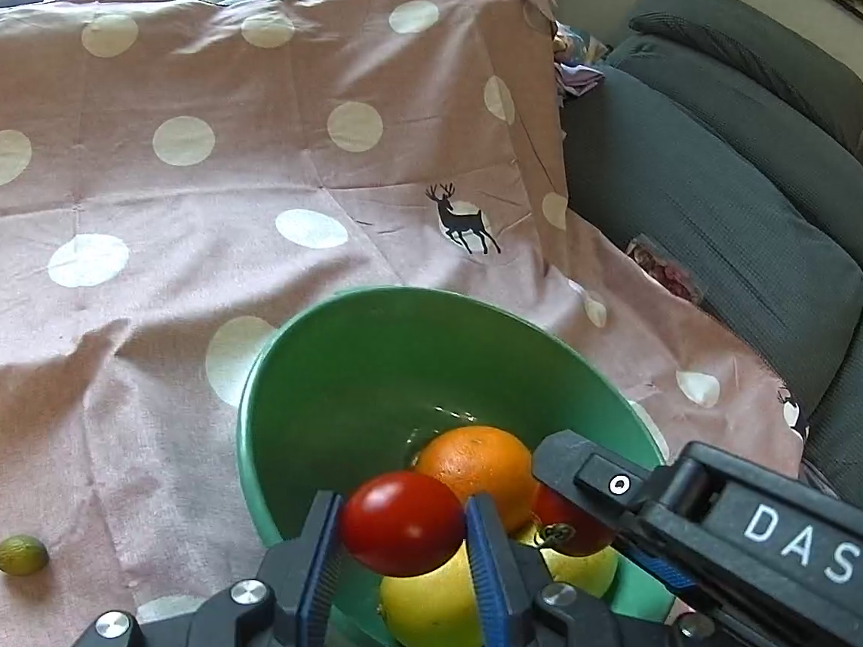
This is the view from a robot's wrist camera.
What depth would a depth sensor at the camera report for the green bowl at pixel (325,379)?

Roughly 0.217 metres

teleop here, will the red cherry tomato at pixel (402,523) fit between the pads at 0.04 metres open? True or false?

True

Would you say the red cherry tomato at pixel (402,523) or the grey sofa at pixel (748,198) is farther from the camera?

The grey sofa

Which one is farther, camera-wise: the yellow lemon at pixel (431,602) or the cloth at pixel (106,198)?

The cloth

